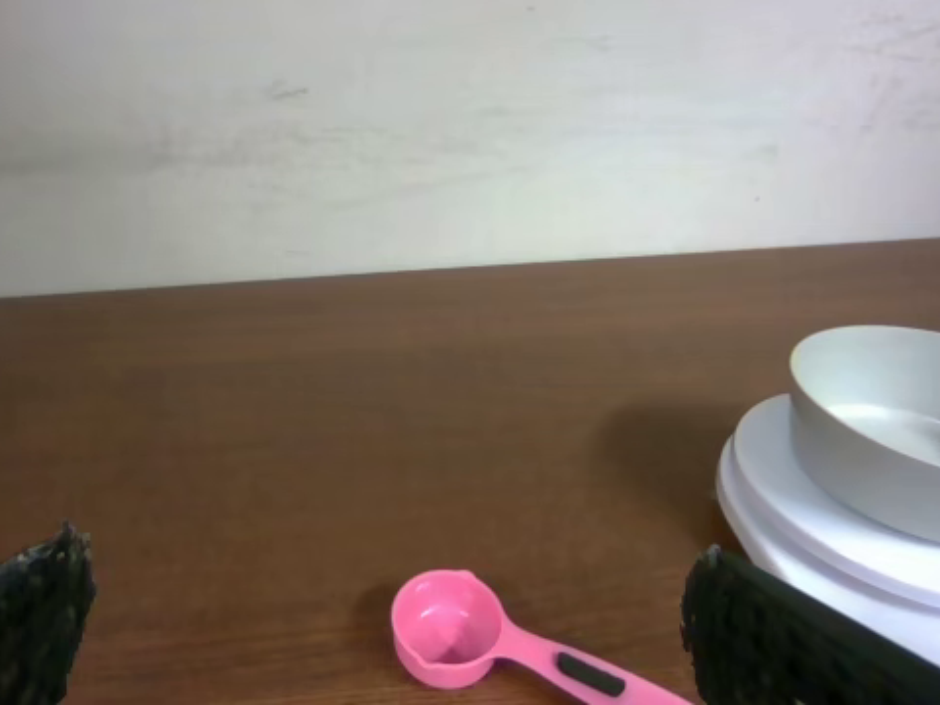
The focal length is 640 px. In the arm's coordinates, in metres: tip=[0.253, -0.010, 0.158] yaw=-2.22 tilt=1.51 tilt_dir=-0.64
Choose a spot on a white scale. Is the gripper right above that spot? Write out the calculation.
White scale: pixel (931, 594)
Where the gripper would land: below the picture
Gap right in the picture ~ 0.203 m
Gap up in the picture ~ 0.104 m
Picture right, in the arm's axes = (cos(yaw), sin(yaw)) = (cos(-2.22), sin(-2.22)) = (-0.605, -0.797)
Picture up, in the arm's axes = (-sin(yaw), cos(yaw)) = (0.797, -0.605)
Move = gap right * picture right + gap up * picture up = 0.203 * (-0.605, -0.797) + 0.104 * (0.797, -0.605) = (-0.040, -0.225) m
Target = tip + move = (0.253, -0.010) + (-0.040, -0.225) = (0.213, -0.235) m
Distance to move = sqrt((-0.040)**2 + (-0.225)**2) = 0.229 m
Lined up (within 0.02 m)? 0.229 >= 0.02, so no
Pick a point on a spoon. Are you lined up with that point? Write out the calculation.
Spoon: pixel (457, 633)
Where the gripper would land: below the picture
Gap right in the picture ~ 0.016 m
Gap up in the picture ~ 0.111 m
Picture right, in the arm's axes = (cos(yaw), sin(yaw)) = (cos(-2.22), sin(-2.22)) = (-0.605, -0.797)
Picture up, in the arm's axes = (-sin(yaw), cos(yaw)) = (0.797, -0.605)
Move = gap right * picture right + gap up * picture up = 0.016 * (-0.605, -0.797) + 0.111 * (0.797, -0.605) = (0.079, -0.080) m
Target = tip + move = (0.253, -0.010) + (0.079, -0.080) = (0.332, -0.090) m
Distance to move = sqrt(0.079**2 + (-0.080)**2) = 0.112 m
Lined up (within 0.02 m)? 0.112 >= 0.02, so no
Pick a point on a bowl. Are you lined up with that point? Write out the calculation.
Bowl: pixel (903, 392)
Where the gripper would land: below the picture
Gap right in the picture ~ 0.256 m
Gap up in the picture ~ 0.209 m
Picture right, in the arm's axes = (cos(yaw), sin(yaw)) = (cos(-2.22), sin(-2.22)) = (-0.605, -0.797)
Picture up, in the arm's axes = (-sin(yaw), cos(yaw)) = (0.797, -0.605)
Move = gap right * picture right + gap up * picture up = 0.256 * (-0.605, -0.797) + 0.209 * (0.797, -0.605) = (0.012, -0.330) m
Target = tip + move = (0.253, -0.010) + (0.012, -0.330) = (0.265, -0.340) m
Distance to move = sqrt(0.012**2 + (-0.330)**2) = 0.330 m
Lined up (within 0.02 m)? 0.330 >= 0.02, so no
